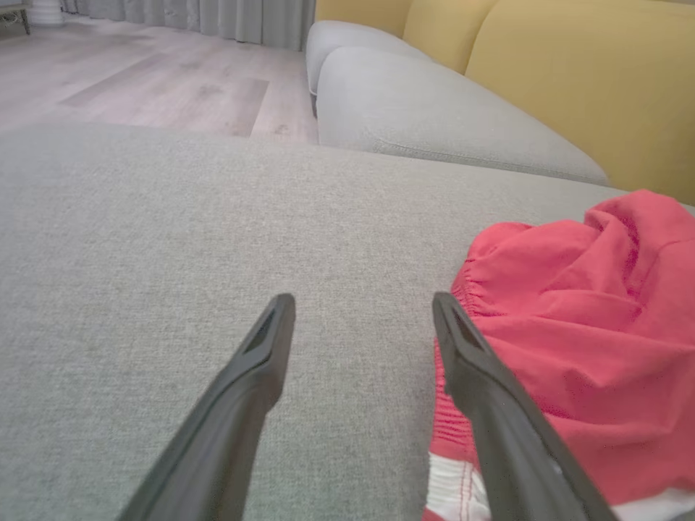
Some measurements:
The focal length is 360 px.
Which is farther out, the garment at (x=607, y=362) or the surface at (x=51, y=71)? The surface at (x=51, y=71).
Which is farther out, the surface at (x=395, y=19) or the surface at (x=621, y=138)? The surface at (x=395, y=19).
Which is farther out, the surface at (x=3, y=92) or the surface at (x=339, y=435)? The surface at (x=3, y=92).
